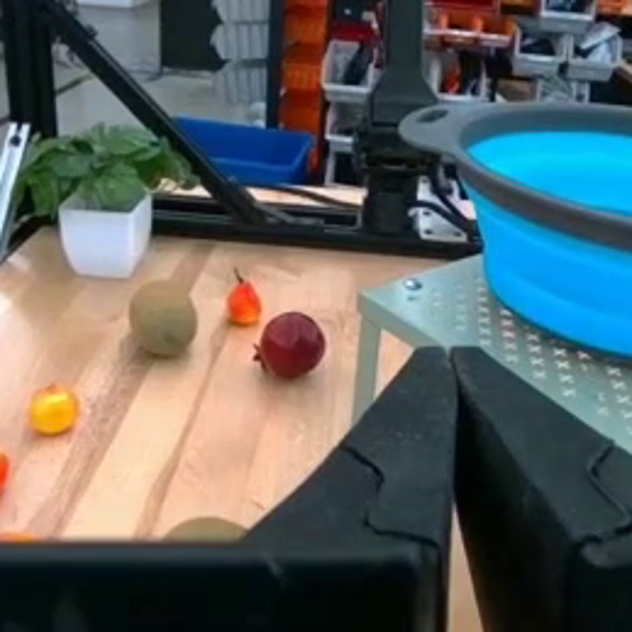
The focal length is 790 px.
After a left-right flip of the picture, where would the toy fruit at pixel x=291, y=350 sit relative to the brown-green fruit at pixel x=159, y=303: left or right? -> left
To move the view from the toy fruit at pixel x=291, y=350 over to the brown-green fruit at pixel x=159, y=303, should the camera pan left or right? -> left
